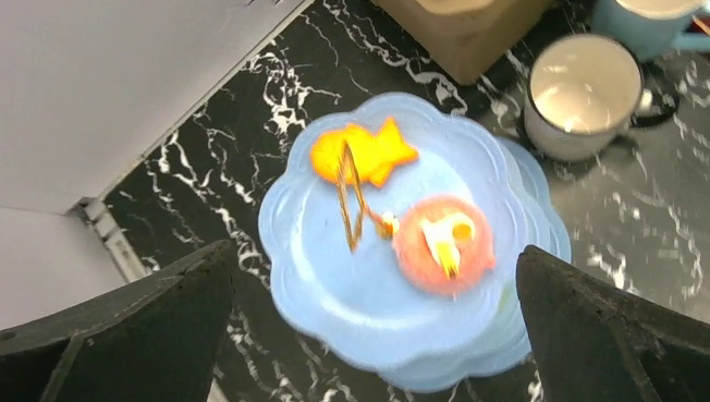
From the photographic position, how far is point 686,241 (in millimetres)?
407

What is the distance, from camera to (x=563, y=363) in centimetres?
10.9

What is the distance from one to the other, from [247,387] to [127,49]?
1.236ft

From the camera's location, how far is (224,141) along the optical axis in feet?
1.864

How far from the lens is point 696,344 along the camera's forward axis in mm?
67

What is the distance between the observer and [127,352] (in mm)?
89

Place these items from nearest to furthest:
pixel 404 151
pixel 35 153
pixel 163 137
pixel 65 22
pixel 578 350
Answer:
pixel 578 350, pixel 404 151, pixel 65 22, pixel 35 153, pixel 163 137

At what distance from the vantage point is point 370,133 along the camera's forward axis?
0.284 metres

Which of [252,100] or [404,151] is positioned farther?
[252,100]

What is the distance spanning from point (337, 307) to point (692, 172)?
364 millimetres

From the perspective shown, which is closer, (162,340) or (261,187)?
(162,340)

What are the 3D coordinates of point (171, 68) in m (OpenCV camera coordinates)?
(-0.211, -0.153, 0.551)

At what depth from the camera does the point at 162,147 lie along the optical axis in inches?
23.37

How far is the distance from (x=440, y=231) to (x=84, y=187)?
20.65 inches

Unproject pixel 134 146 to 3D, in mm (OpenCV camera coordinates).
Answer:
(-273, -68, 597)

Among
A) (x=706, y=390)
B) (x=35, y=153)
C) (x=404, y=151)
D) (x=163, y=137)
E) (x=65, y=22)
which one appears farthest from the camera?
(x=163, y=137)

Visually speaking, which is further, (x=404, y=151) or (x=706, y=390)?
(x=404, y=151)

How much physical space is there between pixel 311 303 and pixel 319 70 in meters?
0.346

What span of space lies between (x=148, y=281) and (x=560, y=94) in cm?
35.4

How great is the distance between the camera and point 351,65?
0.537 meters

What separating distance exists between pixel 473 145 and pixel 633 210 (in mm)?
253

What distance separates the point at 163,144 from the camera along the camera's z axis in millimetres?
594

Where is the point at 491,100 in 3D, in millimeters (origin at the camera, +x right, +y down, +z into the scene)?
(143, -104, 481)
